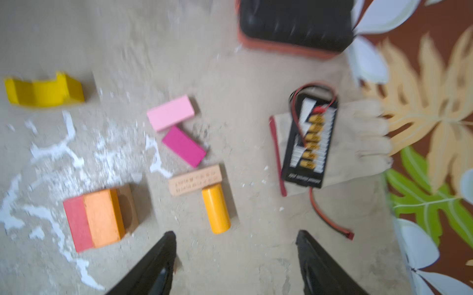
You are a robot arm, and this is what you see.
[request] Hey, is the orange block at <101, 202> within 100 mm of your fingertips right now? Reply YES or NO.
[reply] NO
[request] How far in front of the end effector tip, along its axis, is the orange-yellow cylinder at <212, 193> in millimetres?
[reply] 120 mm
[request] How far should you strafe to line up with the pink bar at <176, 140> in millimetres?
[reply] 82 mm to the left
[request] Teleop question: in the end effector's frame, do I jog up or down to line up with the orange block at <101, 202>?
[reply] down
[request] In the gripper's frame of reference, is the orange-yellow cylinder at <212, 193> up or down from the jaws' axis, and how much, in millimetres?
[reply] 72 mm down
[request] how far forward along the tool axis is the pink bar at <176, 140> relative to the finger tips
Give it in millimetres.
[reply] 153 mm
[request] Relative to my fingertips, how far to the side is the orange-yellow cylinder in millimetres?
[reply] 31 mm to the left
